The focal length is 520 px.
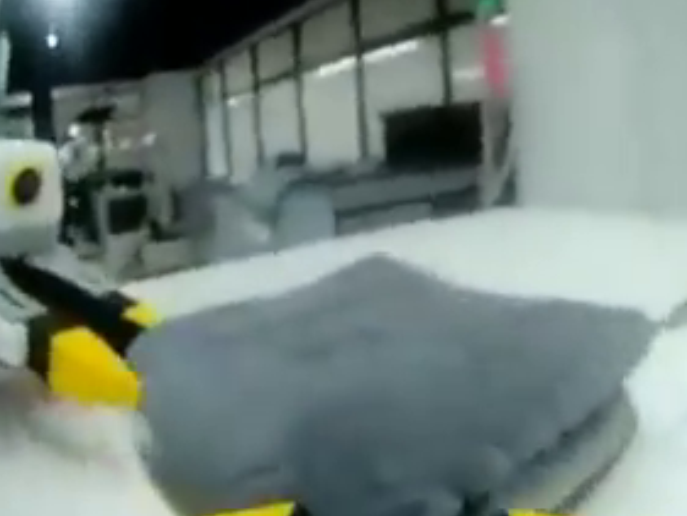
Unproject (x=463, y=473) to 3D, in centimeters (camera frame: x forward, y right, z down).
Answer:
(11.7, 2.9, 5.3)

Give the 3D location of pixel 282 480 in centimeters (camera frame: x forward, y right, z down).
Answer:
(13.4, -1.8, 6.2)

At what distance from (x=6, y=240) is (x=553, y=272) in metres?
0.474

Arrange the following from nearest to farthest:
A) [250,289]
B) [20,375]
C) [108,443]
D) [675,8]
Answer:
[108,443] < [20,375] < [250,289] < [675,8]

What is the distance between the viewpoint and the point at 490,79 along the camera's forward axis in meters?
2.507

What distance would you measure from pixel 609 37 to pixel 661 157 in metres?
0.627

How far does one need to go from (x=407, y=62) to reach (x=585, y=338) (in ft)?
13.319

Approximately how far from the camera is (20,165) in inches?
9.79

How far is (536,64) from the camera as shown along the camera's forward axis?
2.371 m

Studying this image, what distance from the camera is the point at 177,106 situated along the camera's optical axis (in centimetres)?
531.3

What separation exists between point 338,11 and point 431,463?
4.795 metres

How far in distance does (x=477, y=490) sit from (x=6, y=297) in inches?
9.44

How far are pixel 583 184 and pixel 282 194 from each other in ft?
4.773

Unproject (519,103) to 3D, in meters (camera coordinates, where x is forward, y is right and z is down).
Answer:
(2.492, 0.898, -0.806)

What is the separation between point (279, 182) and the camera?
232.0 centimetres

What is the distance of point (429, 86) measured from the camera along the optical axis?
12.370 feet

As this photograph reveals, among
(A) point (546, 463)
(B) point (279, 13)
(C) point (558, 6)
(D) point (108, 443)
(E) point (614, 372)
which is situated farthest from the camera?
(B) point (279, 13)

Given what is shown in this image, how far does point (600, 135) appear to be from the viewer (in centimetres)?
223.4

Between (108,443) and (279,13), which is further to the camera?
(279,13)

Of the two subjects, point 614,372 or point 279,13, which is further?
point 279,13

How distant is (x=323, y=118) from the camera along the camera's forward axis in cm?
470.5

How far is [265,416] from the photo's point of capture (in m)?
0.159

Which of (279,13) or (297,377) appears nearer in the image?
(297,377)
